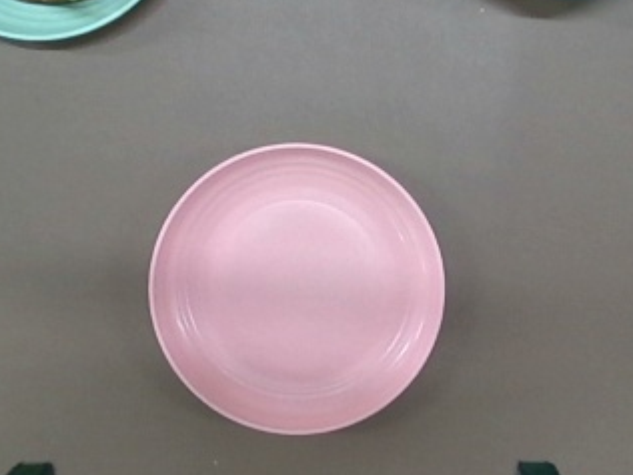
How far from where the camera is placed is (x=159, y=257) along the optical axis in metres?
0.526

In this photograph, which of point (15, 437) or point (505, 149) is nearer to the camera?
point (505, 149)

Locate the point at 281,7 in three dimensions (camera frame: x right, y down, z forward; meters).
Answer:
(-0.024, -0.157, 0.521)

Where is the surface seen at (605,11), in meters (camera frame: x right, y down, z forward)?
(0.199, -0.156, 0.518)

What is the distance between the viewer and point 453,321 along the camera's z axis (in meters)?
0.552

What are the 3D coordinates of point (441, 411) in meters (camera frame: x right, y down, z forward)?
(0.090, 0.124, 0.561)

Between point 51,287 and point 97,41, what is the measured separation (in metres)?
0.175

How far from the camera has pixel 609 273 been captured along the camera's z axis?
0.544 m

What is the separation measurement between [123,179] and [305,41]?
0.518ft

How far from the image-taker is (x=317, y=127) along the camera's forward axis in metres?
0.533

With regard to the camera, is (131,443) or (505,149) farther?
(131,443)

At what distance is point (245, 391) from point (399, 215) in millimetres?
162

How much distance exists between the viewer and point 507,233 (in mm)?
542

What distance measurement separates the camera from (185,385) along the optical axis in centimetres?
56.2

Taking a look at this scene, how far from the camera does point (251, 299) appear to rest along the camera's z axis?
54.9cm

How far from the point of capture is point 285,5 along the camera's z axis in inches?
20.50

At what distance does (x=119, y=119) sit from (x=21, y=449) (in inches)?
9.73

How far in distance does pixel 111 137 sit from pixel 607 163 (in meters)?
0.345

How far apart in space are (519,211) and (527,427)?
0.156m

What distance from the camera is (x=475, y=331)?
1.813ft

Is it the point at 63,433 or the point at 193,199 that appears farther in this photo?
the point at 63,433
